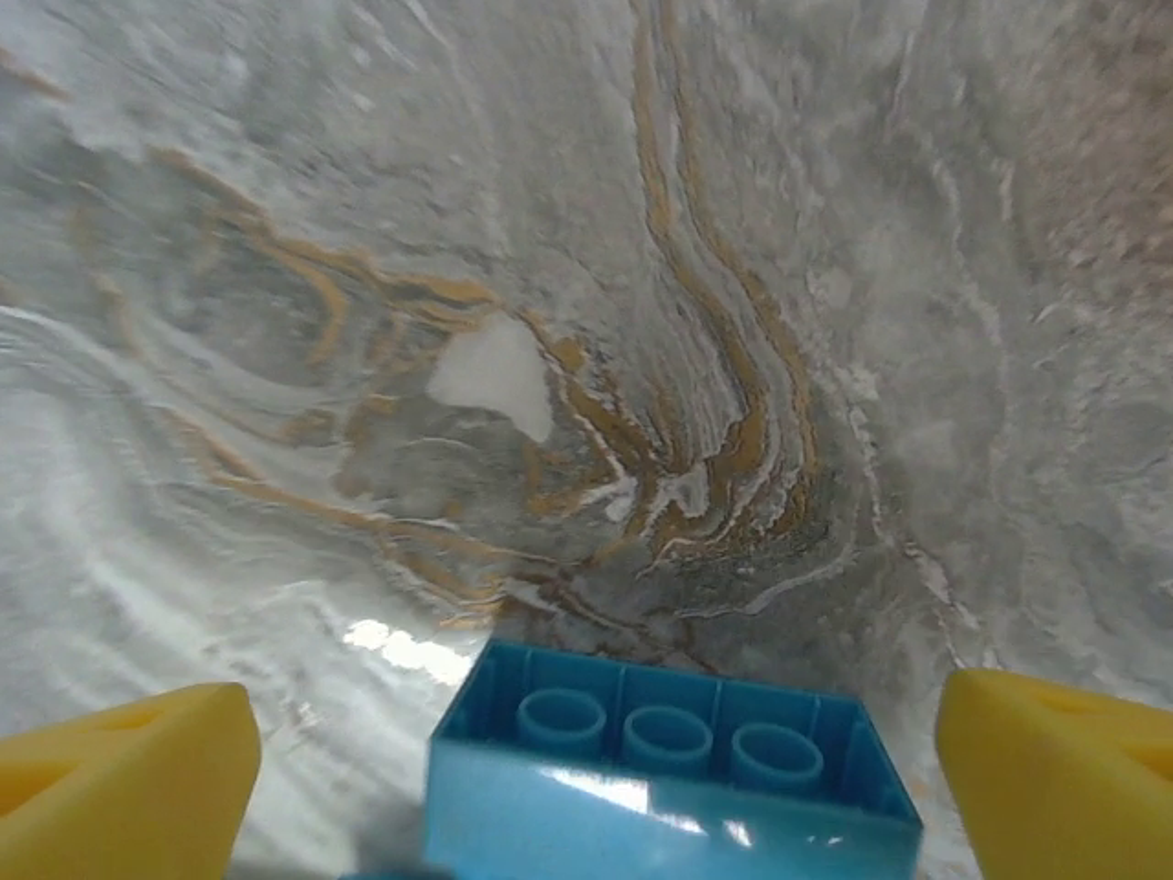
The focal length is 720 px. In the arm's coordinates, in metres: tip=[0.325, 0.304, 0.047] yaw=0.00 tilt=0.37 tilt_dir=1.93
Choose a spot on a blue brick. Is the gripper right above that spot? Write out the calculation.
Blue brick: pixel (671, 789)
Spot straight below the gripper: (613, 651)
Error right in the image ~ 0.010 m
Error up in the image ~ -0.009 m
Image right, in the arm's axes = (cos(yaw), sin(yaw)) = (cos(0.00), sin(0.00)) = (1.000, 0.000)
Image up, in the arm's axes = (-sin(yaw), cos(yaw)) = (0.000, 1.000)
Move = error right * image right + error up * image up = 0.010 * (1.000, 0.000) + (-0.009) * (0.000, 1.000) = (0.010, -0.009) m
Target = tip + move = (0.325, 0.304) + (0.010, -0.009) = (0.335, 0.295) m
Length of the move = sqrt(0.010**2 + (-0.009)**2) = 0.013 m
Lined up (within 0.02 m)? 0.013 < 0.02, so yes
